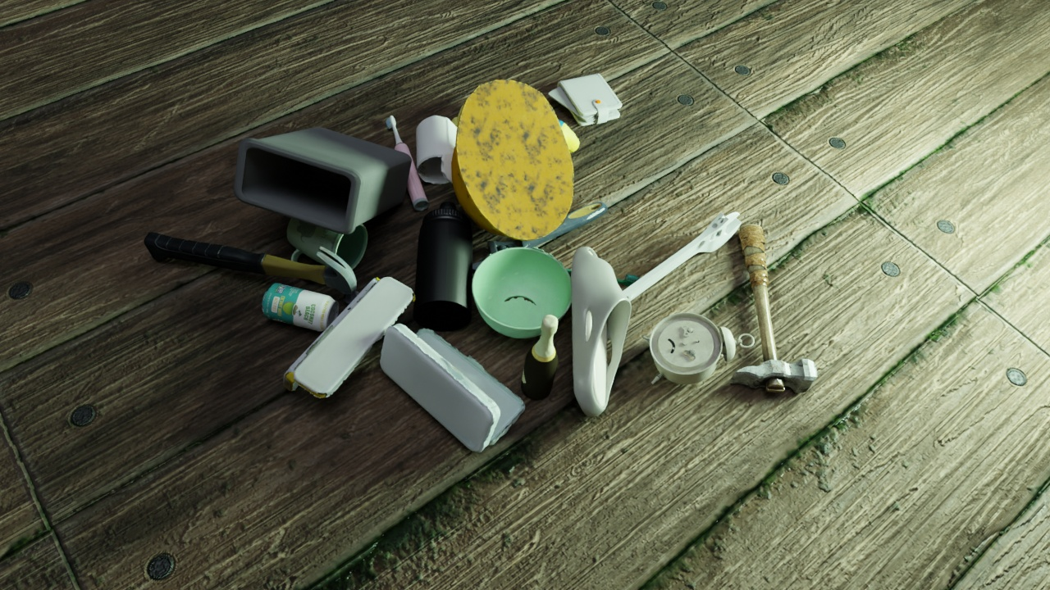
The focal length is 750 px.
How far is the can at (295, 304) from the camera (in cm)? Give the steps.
Edges: (263, 297), (337, 316)
Real size across the view ≈ 11.3 cm
Apparent size = sqrt((337 - 263)^2 + (316 - 297)^2) = 76 px
Distance from the camera = focal length * real size / apparent size = 750 * 11.3 / 76 = 111.5 cm
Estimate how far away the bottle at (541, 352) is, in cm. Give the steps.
Edges: (553, 315), (531, 399)
Real size across the view ≈ 11.9 cm
Apparent size = sqrt((553 - 531)^2 + (399 - 315)^2) = 87 px
Distance from the camera = focal length * real size / apparent size = 750 * 11.9 / 87 = 102.6 cm
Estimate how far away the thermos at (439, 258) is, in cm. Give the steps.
Edges: (445, 202), (441, 330)
Real size across the view ≈ 19.9 cm
Apparent size = sqrt((445 - 441)^2 + (330 - 202)^2) = 128 px
Distance from the camera = focal length * real size / apparent size = 750 * 19.9 / 128 = 116.6 cm
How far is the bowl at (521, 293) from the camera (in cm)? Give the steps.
Edges: (471, 293), (571, 293)
Real size across the view ≈ 15.2 cm
Apparent size = 571 - 471 = 100 px
Distance from the camera = focal length * real size / apparent size = 750 * 15.2 / 100 = 114.0 cm
